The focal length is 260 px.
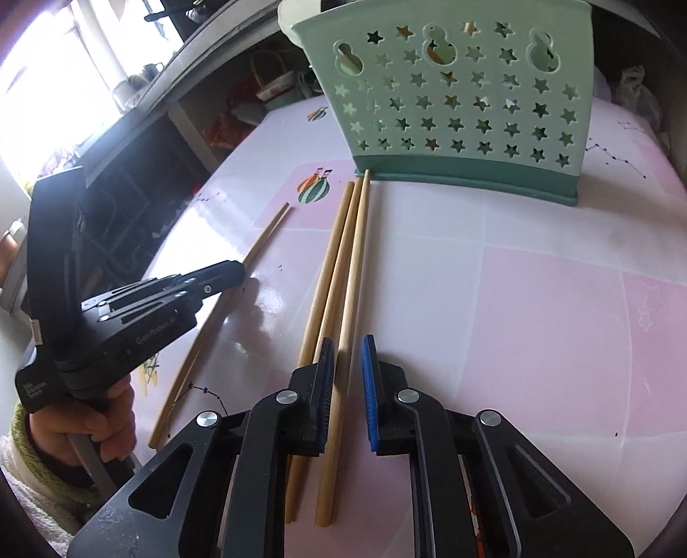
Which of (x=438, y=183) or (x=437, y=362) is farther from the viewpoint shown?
(x=438, y=183)

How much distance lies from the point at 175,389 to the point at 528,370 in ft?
0.733

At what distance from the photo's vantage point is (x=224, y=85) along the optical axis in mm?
701

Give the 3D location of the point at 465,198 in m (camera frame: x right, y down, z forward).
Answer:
(0.080, -0.059, 0.167)

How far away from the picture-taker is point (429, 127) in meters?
0.149

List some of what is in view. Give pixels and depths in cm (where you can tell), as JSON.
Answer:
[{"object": "green cuff", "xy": [21, 445]}, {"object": "holder", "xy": [464, 99], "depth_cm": 11.9}]

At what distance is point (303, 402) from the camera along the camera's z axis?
0.260 feet

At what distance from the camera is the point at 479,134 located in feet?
0.442

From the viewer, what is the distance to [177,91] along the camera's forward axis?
521mm

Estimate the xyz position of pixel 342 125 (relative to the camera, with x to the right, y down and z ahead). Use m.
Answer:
(-0.006, -0.120, 0.177)

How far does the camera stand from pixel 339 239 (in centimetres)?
17.7

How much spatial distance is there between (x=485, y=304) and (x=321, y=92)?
0.716 m

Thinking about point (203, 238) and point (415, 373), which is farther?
point (203, 238)

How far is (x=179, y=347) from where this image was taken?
0.180 meters

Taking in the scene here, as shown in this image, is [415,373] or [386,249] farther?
[386,249]

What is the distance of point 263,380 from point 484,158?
20.0 centimetres

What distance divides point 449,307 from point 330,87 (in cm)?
16.5

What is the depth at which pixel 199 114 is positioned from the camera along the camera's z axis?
0.677 meters
